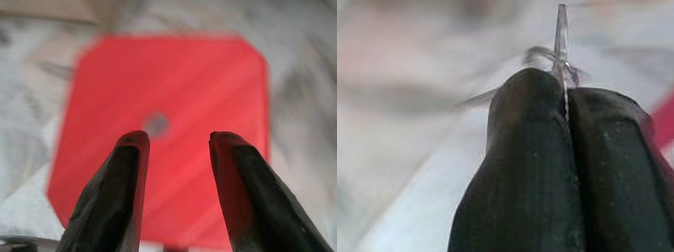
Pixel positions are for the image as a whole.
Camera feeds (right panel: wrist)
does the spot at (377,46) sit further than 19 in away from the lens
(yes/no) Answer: yes
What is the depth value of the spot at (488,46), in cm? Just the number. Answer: 83.3
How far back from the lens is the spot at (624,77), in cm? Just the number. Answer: 80.3
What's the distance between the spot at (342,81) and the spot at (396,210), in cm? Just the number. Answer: 24.0
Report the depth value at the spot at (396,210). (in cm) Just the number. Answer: 73.9
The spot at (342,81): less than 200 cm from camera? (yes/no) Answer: yes
